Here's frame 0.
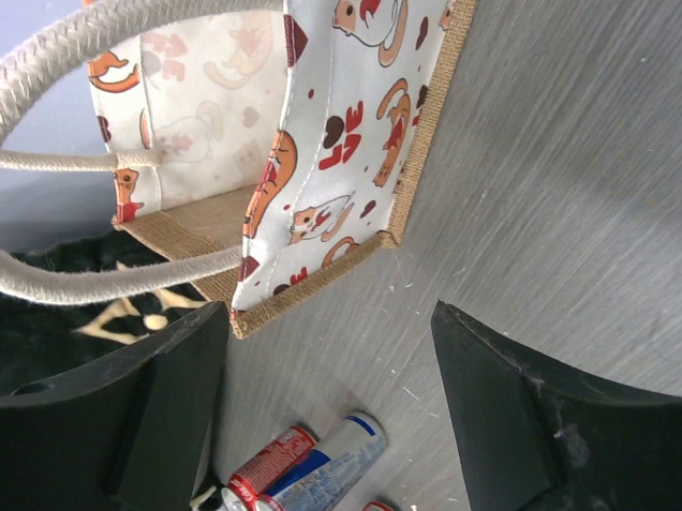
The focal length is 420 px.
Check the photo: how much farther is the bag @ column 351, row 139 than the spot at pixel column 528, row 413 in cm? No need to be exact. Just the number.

13

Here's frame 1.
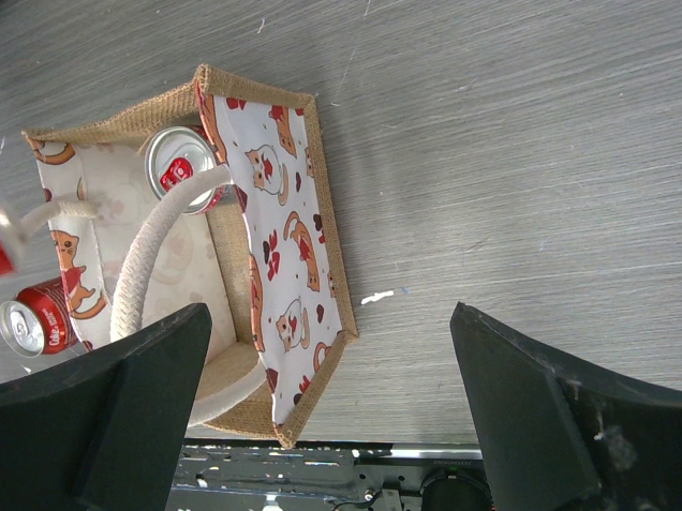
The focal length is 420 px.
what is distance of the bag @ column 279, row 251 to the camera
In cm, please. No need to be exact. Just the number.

26

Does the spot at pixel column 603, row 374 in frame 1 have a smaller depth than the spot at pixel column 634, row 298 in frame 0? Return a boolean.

True

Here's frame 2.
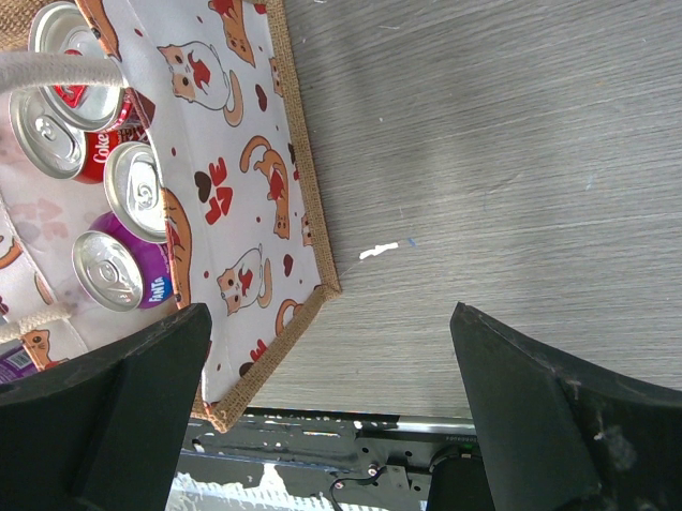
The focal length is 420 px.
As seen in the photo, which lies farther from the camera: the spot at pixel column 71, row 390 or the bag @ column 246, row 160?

bag @ column 246, row 160

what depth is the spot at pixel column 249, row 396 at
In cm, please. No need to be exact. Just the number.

22

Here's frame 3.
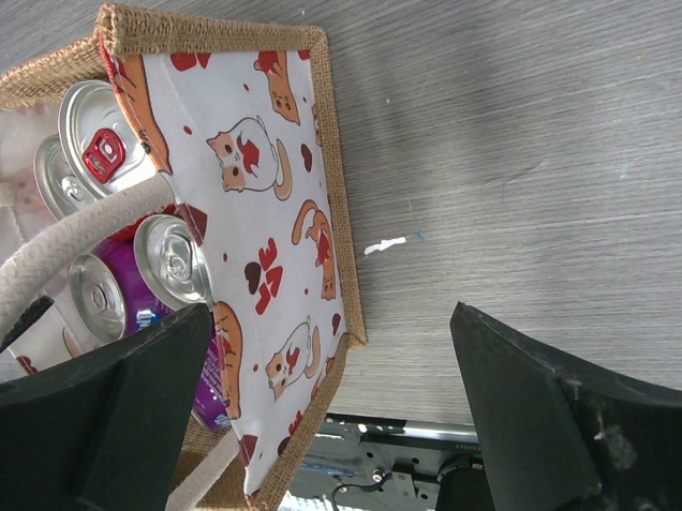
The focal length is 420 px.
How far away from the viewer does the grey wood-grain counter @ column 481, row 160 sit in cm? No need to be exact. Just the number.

24

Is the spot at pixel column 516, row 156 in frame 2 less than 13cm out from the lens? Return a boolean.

False

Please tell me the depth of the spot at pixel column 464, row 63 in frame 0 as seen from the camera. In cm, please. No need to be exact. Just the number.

25

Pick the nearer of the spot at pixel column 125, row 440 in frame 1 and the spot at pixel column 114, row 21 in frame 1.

spot at pixel column 125, row 440 in frame 1

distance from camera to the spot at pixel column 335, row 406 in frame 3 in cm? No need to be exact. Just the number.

36

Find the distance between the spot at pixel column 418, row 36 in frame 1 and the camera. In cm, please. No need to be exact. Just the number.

31

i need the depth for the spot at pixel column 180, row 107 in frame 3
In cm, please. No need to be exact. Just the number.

14

